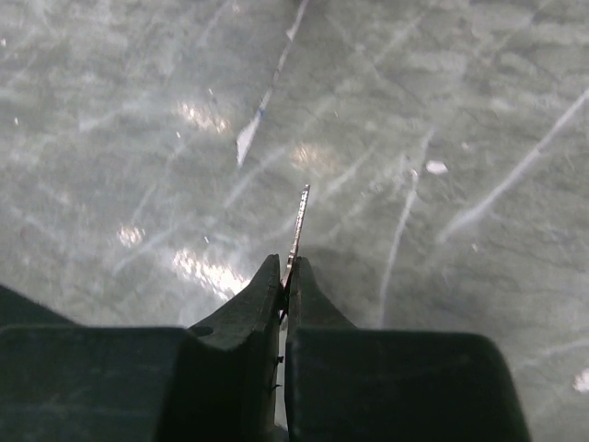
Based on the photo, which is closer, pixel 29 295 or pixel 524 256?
pixel 524 256

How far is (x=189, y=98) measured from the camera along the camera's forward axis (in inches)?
6.96

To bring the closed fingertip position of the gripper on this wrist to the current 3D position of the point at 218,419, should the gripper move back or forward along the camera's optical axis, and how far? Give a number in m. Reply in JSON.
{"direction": "back", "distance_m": 0.098}

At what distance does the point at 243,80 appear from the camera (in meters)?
0.17

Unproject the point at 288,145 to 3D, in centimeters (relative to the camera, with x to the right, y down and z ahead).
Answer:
(-0.6, -3.4, 16.9)

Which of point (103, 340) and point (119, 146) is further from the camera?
point (119, 146)

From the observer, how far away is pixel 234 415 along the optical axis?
0.192 ft

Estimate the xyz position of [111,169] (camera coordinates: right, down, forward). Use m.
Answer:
(-0.095, -0.025, 0.181)

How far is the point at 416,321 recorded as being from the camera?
0.16 meters

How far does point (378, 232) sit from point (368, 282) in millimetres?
22

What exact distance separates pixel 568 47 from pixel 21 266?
0.915ft

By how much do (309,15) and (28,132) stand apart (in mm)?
157

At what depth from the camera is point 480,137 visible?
157 millimetres

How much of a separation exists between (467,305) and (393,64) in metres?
0.11

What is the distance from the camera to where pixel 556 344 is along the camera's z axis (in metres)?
0.15

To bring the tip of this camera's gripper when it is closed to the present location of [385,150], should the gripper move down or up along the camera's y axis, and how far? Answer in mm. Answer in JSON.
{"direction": "up", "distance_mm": 49}

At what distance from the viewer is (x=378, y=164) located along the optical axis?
0.16 m

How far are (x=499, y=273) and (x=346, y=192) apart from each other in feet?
0.24

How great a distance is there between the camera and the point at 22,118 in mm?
189

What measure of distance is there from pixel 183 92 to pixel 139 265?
8.8 centimetres

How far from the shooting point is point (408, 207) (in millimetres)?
160

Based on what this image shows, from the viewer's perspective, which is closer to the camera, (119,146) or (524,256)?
(524,256)

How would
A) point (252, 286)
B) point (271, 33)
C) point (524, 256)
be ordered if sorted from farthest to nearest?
point (271, 33) > point (524, 256) > point (252, 286)

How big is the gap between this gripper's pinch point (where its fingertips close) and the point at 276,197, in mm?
35

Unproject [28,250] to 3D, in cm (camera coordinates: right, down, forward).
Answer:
(-14.1, 1.6, 18.5)

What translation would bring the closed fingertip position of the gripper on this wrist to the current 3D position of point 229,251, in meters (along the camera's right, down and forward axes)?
(-0.028, -0.003, 0.021)

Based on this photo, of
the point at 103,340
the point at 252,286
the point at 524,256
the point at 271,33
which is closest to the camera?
the point at 103,340
